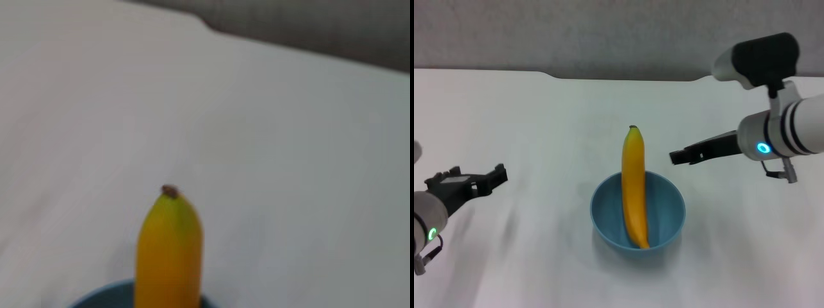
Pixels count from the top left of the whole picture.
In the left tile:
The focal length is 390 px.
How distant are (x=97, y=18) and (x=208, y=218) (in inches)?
17.00

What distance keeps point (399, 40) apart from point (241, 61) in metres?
0.19

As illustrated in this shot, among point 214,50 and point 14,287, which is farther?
point 214,50

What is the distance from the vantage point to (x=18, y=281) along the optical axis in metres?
0.35

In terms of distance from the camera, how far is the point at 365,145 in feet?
1.33

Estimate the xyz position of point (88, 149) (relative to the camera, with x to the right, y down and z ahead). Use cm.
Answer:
(-14.0, -0.7, 44.9)

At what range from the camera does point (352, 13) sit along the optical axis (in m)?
0.46

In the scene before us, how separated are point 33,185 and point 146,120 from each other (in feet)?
0.47

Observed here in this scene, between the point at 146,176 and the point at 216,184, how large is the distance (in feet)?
0.25

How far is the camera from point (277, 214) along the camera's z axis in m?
0.36

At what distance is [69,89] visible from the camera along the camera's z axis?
525 mm

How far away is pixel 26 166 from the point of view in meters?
0.44

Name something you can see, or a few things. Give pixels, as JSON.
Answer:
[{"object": "banana", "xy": [168, 251]}, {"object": "bowl", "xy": [103, 298]}]

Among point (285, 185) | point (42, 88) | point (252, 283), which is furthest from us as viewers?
point (42, 88)

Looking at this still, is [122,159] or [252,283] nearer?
[252,283]

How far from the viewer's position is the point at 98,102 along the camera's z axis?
0.50 m

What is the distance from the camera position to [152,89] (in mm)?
505

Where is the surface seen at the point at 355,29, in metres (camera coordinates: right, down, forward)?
(0.176, -0.151, 0.472)
